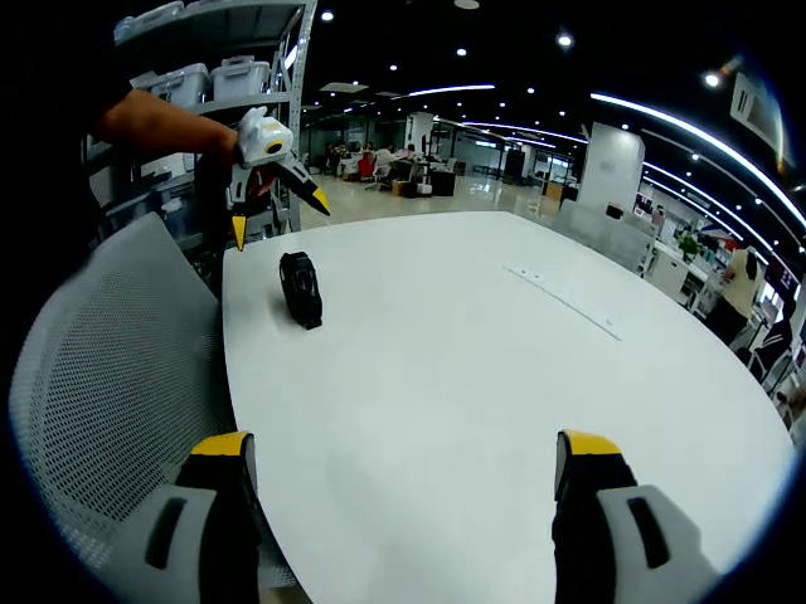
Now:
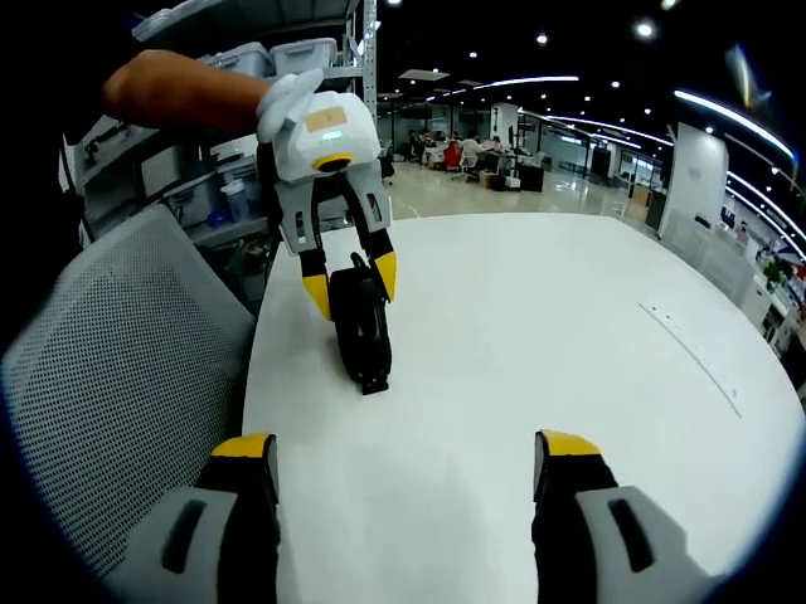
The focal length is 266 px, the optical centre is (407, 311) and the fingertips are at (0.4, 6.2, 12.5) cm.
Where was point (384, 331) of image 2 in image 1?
[317, 293]
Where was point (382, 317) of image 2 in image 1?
[314, 280]
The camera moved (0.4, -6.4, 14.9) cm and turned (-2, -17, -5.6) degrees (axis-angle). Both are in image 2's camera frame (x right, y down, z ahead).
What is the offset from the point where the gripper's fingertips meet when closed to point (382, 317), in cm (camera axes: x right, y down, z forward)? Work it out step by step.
Match in image 1: (314, 280)
Lens distortion: small
Corrected for the turn = (314, 280) rotated by (2, 17, 5.6) degrees = (400, 268)
Parallax in y = 268 − 317 = -49 px
Pixels from centre = 268 − 311 = -43 px
Depth = (focal length × move down − pixels from centre × move ahead) ÷ parallax = (266 × (-6.4) − (-43) × 14.9) ÷ (-49) = (-1702.4 − (-640.7)) ÷ (-49) = -1061.7 ÷ (-49) = 21.7 cm
Right of the camera = (x − centre x) × depth ÷ focal length = (382 − 407) × 21.7 ÷ 266 = -2.0 cm
Down from the camera = (y − centre y) × depth ÷ focal length = (317 − 311) × 21.7 ÷ 266 = 0.5 cm
Offset = (right, down, depth) − fingertips = (-2.0, 0.5, 21.7) − (0.4, 6.2, 12.5) = (-2.4, -5.7, 9.2) cm
If I closed now, would that point be between the fingertips? no
